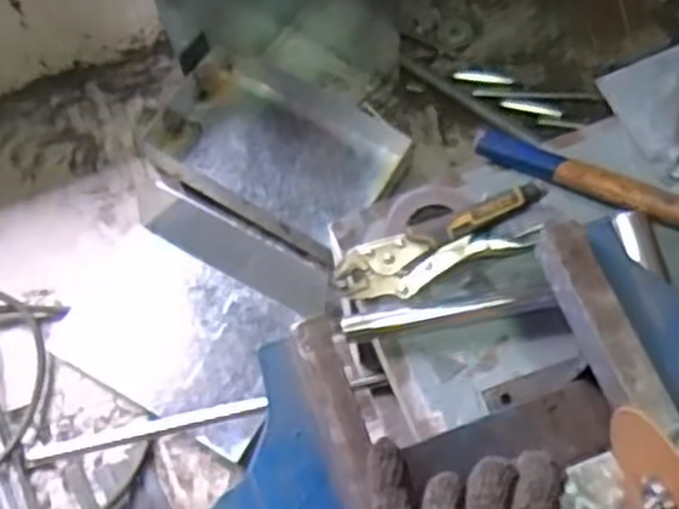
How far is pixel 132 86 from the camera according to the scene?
1522 mm

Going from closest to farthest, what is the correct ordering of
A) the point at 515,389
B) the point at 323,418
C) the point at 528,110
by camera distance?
the point at 323,418
the point at 515,389
the point at 528,110

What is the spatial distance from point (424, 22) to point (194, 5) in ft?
1.362

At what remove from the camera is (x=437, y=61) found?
153.3cm

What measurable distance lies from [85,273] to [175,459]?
344mm

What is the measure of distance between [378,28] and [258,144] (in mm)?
373

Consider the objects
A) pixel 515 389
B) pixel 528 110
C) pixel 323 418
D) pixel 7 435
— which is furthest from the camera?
pixel 528 110

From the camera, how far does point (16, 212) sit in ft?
4.768

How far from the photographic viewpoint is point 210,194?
4.421 feet

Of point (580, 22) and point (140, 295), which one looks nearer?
point (140, 295)

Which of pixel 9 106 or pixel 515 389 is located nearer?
pixel 515 389

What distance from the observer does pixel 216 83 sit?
1397 mm

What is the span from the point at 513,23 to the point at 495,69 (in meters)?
0.088

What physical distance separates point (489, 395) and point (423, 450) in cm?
19.3

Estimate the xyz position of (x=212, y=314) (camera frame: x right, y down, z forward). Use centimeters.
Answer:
(-20.0, 9.5, 136.1)

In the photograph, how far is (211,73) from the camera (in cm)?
139.6

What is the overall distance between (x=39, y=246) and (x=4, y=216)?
0.302 ft

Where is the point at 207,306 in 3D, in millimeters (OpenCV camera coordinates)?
(-209, 82, 1365)

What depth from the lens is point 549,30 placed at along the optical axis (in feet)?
5.135

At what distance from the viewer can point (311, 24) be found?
1568 mm

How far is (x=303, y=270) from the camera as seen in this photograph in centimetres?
128.6

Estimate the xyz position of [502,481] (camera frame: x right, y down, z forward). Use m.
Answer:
(0.089, 0.125, 0.476)
